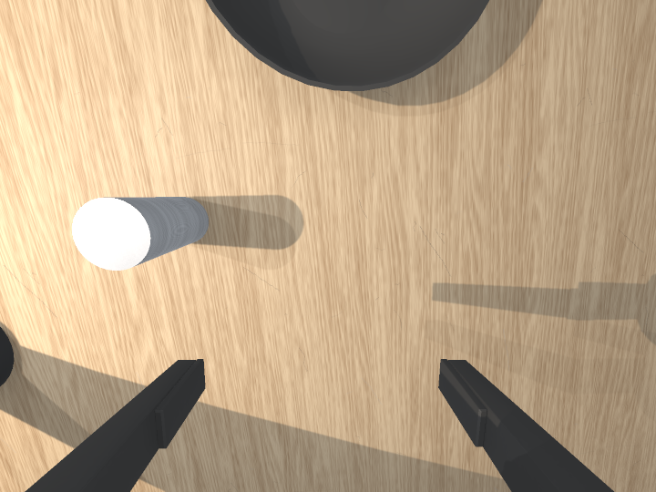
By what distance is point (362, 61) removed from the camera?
19.9 centimetres

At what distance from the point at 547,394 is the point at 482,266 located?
16.6 cm

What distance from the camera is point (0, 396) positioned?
0.240 meters

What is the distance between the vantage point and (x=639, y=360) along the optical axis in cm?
28.1

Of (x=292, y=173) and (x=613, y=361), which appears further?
(x=613, y=361)

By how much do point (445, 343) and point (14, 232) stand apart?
0.386 m

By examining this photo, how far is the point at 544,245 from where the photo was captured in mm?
250

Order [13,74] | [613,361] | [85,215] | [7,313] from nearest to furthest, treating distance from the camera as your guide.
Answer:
[85,215], [13,74], [7,313], [613,361]

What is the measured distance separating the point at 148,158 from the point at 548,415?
1.513ft

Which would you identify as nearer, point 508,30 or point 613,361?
point 508,30

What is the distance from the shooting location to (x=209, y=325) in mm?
242

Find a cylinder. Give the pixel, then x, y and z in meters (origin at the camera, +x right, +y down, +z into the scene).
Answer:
(136, 229), at (-0.101, -0.009, 0.141)

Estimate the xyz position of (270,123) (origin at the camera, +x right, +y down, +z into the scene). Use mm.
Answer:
(-46, -98, 214)

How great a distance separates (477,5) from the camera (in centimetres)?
16.5

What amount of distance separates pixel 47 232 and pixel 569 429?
1.775 feet

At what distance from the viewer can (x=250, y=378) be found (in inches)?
10.00

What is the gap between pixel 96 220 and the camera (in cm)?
13.9

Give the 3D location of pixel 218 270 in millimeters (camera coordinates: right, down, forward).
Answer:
(-96, 21, 233)
